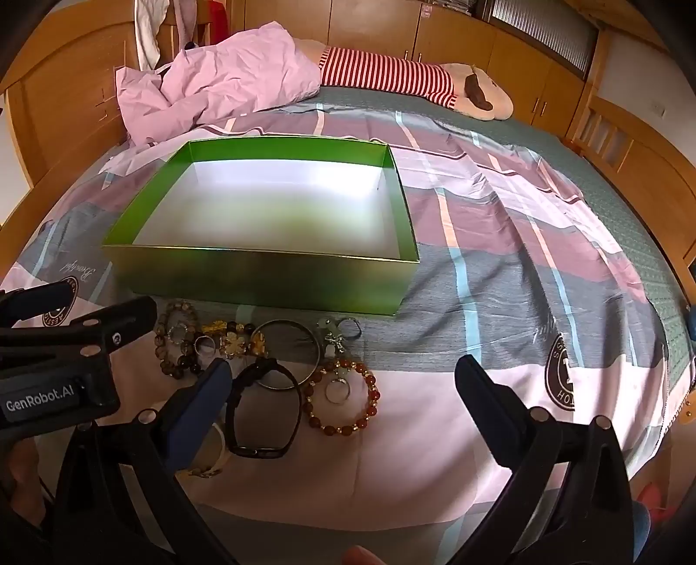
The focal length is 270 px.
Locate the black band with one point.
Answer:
(265, 413)

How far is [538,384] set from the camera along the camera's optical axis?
0.197 meters

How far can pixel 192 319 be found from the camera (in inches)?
8.29

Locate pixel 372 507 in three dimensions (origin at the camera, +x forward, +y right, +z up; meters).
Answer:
(0.138, 0.020, -0.156)

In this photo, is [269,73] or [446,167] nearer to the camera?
[446,167]

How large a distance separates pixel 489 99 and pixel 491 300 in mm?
935

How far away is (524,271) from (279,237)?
294 mm

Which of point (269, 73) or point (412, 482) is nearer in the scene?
point (412, 482)

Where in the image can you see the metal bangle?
(287, 354)

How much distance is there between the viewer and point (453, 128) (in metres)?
0.549

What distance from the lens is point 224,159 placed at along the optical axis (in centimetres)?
31.0

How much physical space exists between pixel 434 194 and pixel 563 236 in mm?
265

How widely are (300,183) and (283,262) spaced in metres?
0.203

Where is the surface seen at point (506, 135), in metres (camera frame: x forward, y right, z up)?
(0.703, 0.567, 0.519)

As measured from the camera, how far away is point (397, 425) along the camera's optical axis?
179 millimetres

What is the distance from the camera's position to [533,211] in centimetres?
38.5

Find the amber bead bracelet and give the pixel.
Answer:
(343, 397)

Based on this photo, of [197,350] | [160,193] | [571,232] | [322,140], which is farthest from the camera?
[571,232]

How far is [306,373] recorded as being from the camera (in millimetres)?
198

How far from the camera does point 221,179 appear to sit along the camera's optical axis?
333 millimetres

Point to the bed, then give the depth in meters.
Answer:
[500,282], 0.270 meters
